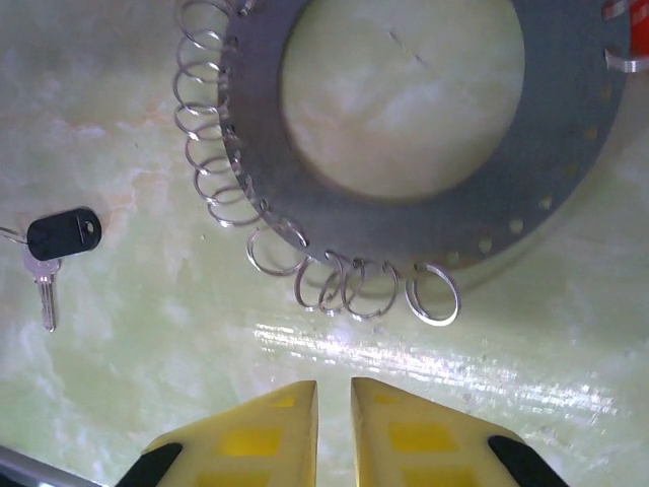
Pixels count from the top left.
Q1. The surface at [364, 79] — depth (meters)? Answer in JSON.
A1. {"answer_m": 0.145}

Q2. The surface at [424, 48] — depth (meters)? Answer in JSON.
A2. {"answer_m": 0.137}

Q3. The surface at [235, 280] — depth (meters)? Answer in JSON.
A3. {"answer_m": 0.173}

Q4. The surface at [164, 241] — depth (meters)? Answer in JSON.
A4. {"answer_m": 0.183}

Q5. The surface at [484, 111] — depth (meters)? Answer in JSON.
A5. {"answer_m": 0.133}

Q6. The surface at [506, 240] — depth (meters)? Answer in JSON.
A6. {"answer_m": 0.134}

